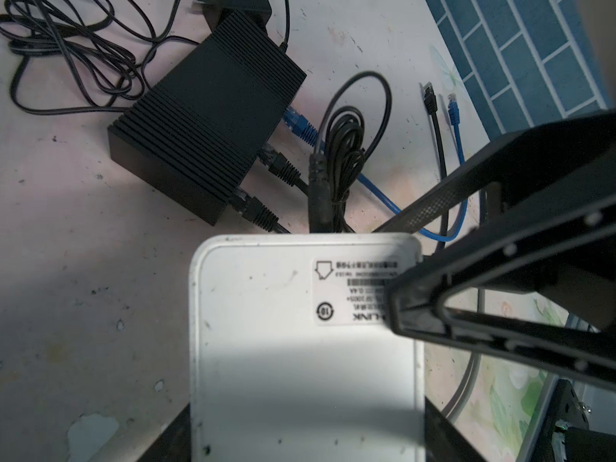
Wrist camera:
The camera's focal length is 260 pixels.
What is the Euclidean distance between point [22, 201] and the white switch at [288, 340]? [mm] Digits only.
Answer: 154
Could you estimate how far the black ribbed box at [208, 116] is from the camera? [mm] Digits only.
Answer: 167
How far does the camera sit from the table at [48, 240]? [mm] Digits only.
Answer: 130
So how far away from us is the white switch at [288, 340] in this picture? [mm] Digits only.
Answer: 72
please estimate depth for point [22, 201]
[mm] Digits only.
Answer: 130
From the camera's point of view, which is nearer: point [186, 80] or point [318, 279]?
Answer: point [318, 279]
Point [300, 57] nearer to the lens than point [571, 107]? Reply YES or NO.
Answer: YES
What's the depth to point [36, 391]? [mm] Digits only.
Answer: 110
